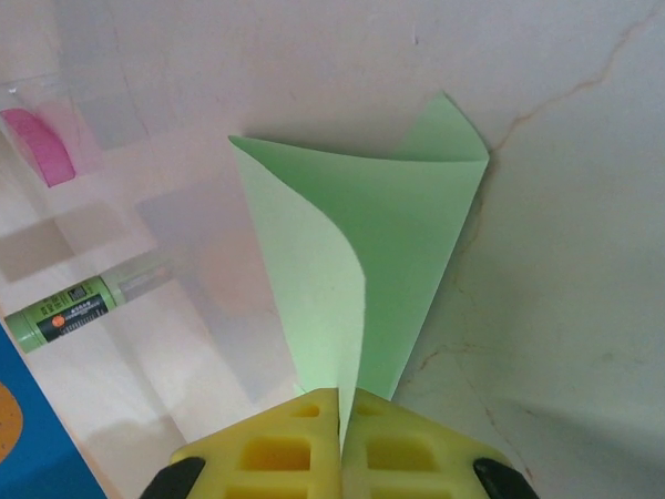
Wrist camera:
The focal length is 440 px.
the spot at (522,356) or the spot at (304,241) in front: the spot at (522,356)
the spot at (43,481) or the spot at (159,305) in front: the spot at (159,305)
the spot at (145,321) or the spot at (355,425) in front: the spot at (355,425)
